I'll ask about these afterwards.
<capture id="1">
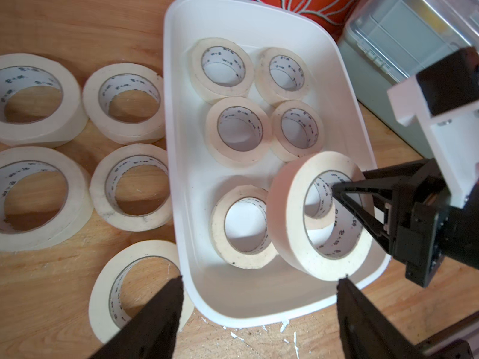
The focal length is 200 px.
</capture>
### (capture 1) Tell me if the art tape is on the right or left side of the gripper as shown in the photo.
Left

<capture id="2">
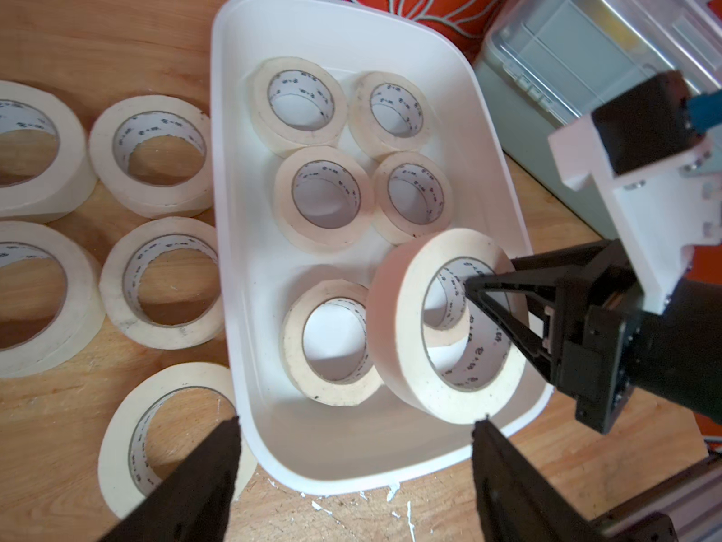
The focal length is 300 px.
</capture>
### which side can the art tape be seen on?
Left

